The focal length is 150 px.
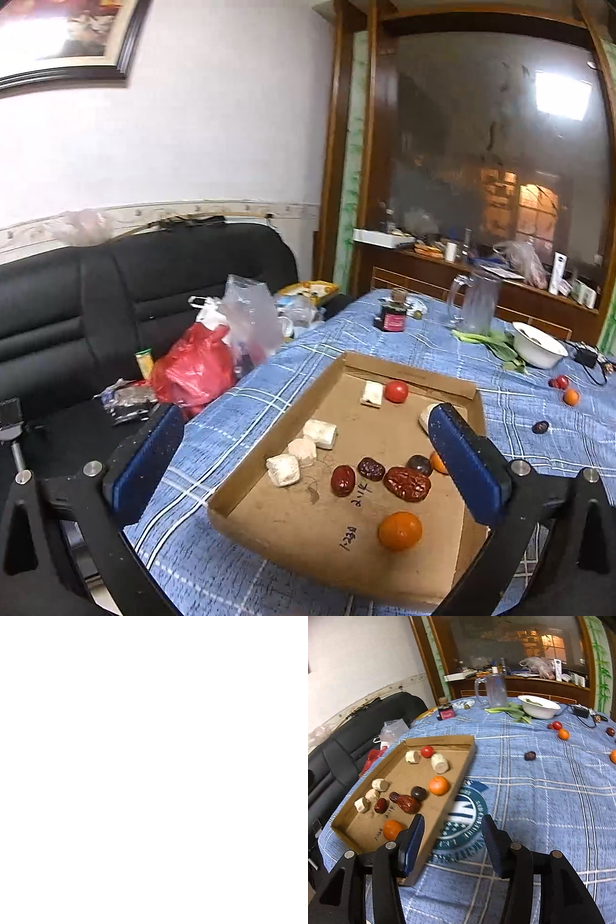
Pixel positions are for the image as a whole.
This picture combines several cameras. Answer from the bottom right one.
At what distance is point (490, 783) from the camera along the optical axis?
0.25 metres

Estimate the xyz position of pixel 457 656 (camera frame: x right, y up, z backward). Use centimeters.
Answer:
(-2.6, 114.3, -113.1)

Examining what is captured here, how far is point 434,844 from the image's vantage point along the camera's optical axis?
0.592 ft

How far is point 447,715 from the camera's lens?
1.689 feet

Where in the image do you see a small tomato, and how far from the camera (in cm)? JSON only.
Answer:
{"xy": [557, 725], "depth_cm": 34.1}

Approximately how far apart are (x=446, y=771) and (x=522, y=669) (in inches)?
44.52

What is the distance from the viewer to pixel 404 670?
1.26 meters

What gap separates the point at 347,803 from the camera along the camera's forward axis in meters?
0.23

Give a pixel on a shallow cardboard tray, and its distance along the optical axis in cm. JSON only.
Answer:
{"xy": [451, 740], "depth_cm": 33.6}

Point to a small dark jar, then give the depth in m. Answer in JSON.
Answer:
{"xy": [446, 712], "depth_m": 0.506}

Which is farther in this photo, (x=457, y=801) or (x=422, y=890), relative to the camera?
(x=457, y=801)

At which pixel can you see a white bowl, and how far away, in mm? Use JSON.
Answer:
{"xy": [540, 707], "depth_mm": 372}

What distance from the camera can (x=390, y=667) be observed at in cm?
111.4

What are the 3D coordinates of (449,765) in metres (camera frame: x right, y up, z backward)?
(-0.027, 0.009, -0.309)

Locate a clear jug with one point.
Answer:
(496,690)

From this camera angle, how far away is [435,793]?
0.788 feet

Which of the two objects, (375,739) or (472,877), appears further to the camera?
(375,739)

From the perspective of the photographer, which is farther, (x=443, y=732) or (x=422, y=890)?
(x=443, y=732)

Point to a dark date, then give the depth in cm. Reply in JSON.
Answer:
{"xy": [530, 756], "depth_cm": 27.1}

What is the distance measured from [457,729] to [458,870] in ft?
1.23

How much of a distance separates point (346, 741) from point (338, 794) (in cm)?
41.1

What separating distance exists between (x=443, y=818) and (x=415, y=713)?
1.29 m

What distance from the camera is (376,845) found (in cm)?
18.2
